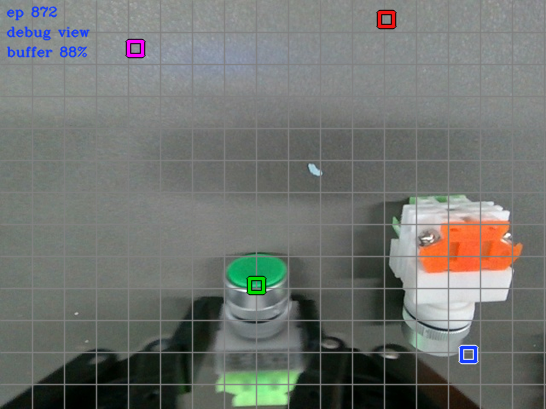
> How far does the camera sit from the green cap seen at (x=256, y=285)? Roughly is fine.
5 in
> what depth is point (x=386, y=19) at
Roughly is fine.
5 in
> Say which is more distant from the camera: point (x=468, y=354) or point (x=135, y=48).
point (x=468, y=354)
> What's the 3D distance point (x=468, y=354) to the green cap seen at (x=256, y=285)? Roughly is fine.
5 in
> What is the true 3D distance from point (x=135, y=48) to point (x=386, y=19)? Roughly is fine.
4 in
